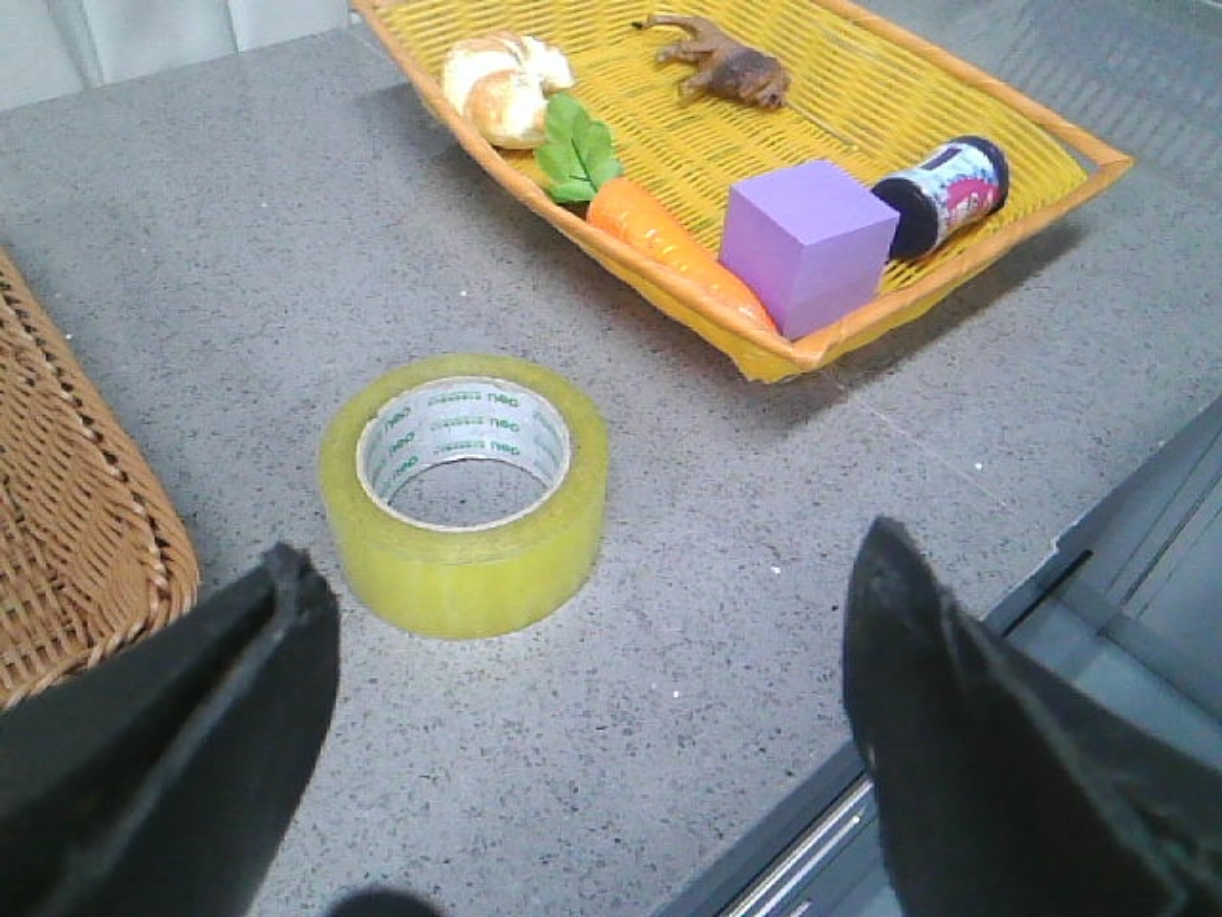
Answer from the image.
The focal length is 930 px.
**Which way would you flick the purple block at pixel [808, 234], right or left from the camera's view, to widen its gap to the croissant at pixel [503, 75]?**
Right.

**Which direction word would mislead someone about where the croissant is relative to the purple block at pixel [808, 234], right or left?**
Right.

**If the croissant were put where the tape is and the tape where the croissant is, would the tape be moving away from the camera?**
Yes.

**Hooking the small bottle at pixel [948, 191] and towing it rightward across the picture would take it which way, away from the centre or toward the centre?**
Away from the centre.

**Would turning the camera right reduce the error in centring the small bottle at pixel [948, 191]?**
Yes.

